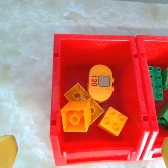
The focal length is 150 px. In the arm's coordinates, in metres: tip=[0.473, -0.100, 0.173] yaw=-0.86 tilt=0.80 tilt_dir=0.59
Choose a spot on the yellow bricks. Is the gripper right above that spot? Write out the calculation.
Yellow bricks: at (75, 118)
Going straight down, the gripper lands at: (77, 142)
Error right in the image ~ -0.005 m
Error up in the image ~ 0.031 m
Image right, in the arm's axes = (cos(yaw), sin(yaw)) = (cos(-0.86), sin(-0.86)) = (0.652, -0.758)
Image up, in the arm's axes = (-sin(yaw), cos(yaw)) = (0.758, 0.652)
Move = error right * image right + error up * image up = -0.005 * (0.652, -0.758) + 0.031 * (0.758, 0.652) = (0.020, 0.024) m
New position = tip + move = (0.473, -0.100) + (0.020, 0.024) = (0.493, -0.076) m
Distance to move = sqrt(0.020**2 + 0.024**2) = 0.031 m
Lined up (within 0.02 m)? 0.031 >= 0.02, so no
